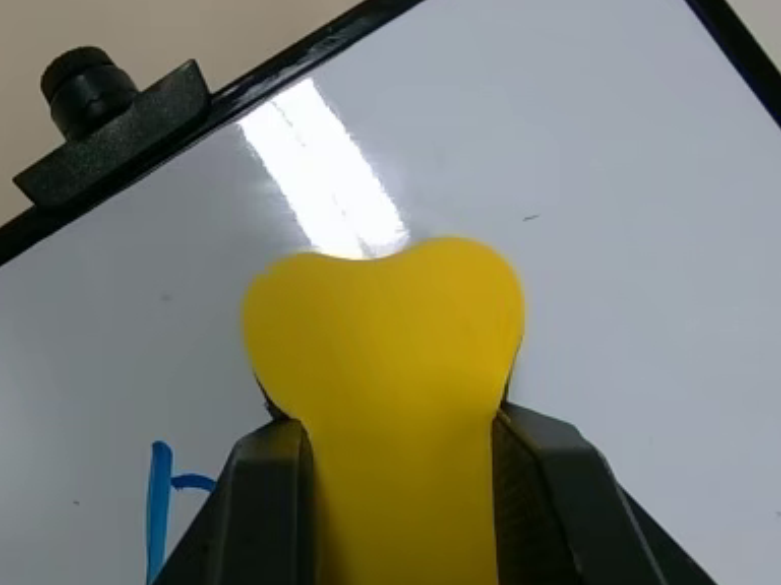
relative to the yellow eraser, is the side knob down or up in the photo up
Which side is the side knob on compared to the yellow eraser in the image, right or left? left
width of the side knob less than 2.2 cm? Return a boolean. True
